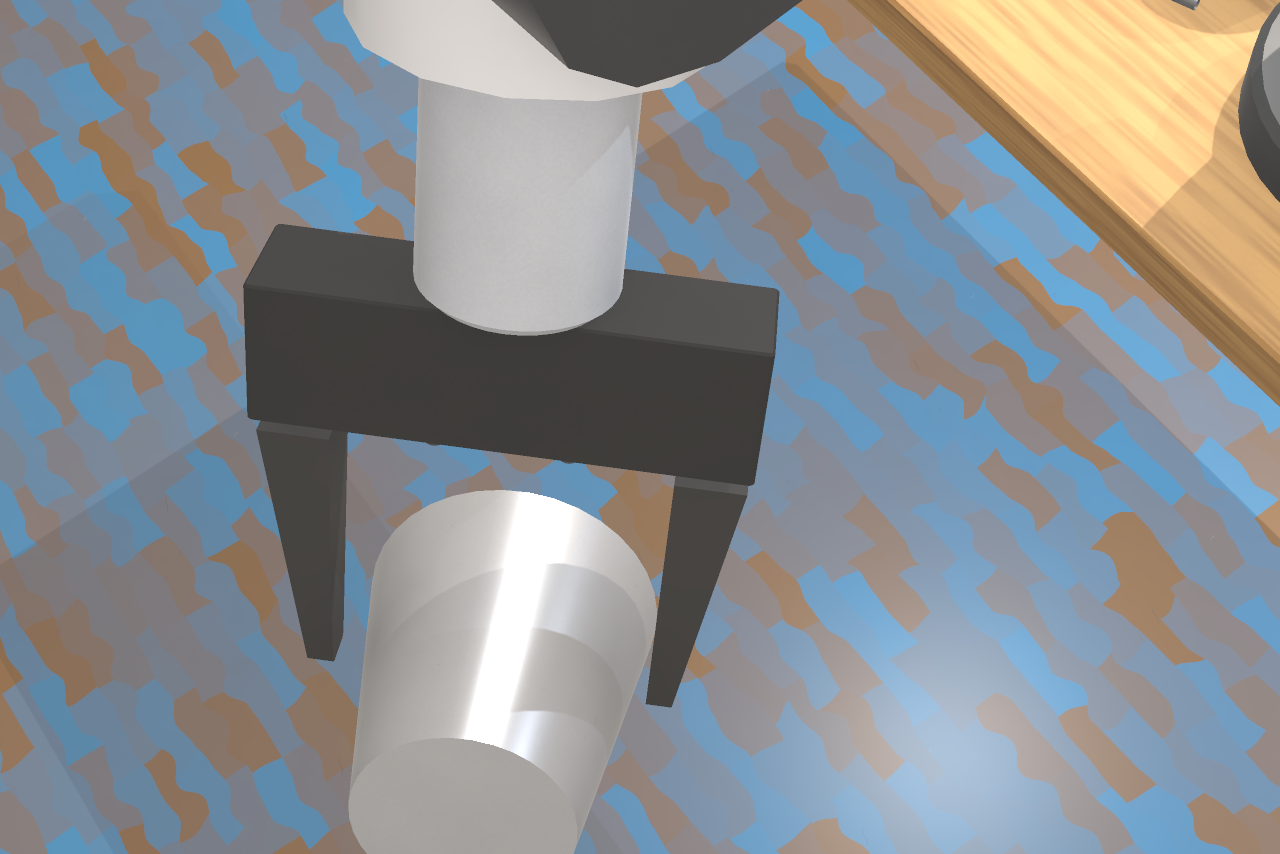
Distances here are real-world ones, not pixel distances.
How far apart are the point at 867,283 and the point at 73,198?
0.84m

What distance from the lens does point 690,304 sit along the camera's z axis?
0.45 m

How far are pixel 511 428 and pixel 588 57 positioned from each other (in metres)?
0.12

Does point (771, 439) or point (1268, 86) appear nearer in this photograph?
point (1268, 86)

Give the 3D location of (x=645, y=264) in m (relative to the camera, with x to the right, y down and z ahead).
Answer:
(0.005, -0.162, 1.842)

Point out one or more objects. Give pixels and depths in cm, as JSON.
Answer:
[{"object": "cup", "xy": [494, 676], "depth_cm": 49.1}]

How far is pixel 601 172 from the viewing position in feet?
1.35

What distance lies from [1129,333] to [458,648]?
4.481 ft

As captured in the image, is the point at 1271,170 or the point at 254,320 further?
the point at 1271,170

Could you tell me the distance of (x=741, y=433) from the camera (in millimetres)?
449

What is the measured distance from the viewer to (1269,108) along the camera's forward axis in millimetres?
774

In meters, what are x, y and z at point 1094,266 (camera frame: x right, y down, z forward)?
(0.441, -0.156, 1.793)

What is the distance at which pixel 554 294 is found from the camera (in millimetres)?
424

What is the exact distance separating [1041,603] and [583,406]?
1.25 m

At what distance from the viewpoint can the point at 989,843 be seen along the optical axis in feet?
5.05

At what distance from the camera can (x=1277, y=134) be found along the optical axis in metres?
0.77

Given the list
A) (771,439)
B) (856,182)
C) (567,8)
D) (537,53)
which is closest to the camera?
(567,8)

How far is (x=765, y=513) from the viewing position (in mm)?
1702
